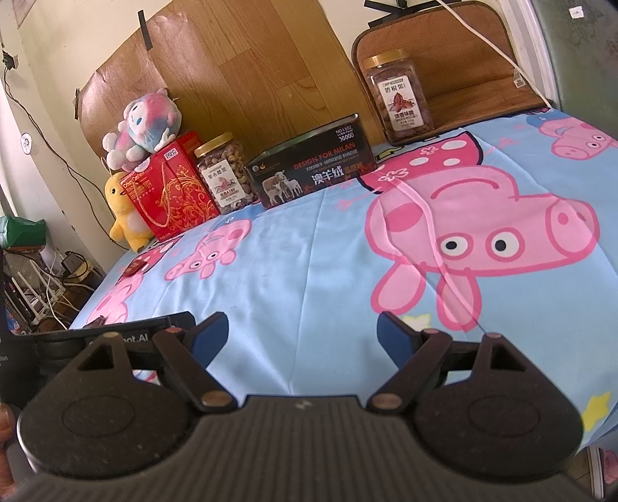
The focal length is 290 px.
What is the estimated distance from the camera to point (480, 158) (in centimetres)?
28.8

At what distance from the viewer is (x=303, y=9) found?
0.432 m

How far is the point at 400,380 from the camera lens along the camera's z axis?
62mm

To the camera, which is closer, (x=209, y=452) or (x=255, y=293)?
(x=209, y=452)

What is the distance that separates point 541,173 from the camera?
8.38 inches

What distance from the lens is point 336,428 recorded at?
46 millimetres

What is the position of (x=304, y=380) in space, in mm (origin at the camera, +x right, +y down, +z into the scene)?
(0, 88, 175)

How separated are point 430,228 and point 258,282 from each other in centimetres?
17.7

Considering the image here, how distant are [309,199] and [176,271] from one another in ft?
0.767

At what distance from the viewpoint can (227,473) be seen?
0.034 metres

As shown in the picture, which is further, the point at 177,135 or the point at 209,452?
the point at 177,135

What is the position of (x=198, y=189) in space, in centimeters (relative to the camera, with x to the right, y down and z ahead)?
(-21.7, -12.0, 55.7)

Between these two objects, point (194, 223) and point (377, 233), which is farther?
point (194, 223)

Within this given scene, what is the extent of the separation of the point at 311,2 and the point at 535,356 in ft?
2.113

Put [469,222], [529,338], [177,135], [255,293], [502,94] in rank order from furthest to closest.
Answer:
[177,135] > [502,94] > [255,293] > [469,222] > [529,338]

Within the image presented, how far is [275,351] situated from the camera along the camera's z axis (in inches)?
8.12

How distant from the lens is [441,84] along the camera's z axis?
46.6 cm

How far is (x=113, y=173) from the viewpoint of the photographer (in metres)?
0.613

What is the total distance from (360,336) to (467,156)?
27.4 centimetres

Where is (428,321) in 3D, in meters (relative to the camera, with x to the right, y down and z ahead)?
(0.082, 0.048, 0.170)

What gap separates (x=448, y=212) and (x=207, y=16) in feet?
2.020

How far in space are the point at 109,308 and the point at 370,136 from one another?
0.628 meters

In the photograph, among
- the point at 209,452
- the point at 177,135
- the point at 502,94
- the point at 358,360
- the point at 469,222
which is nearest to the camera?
the point at 209,452
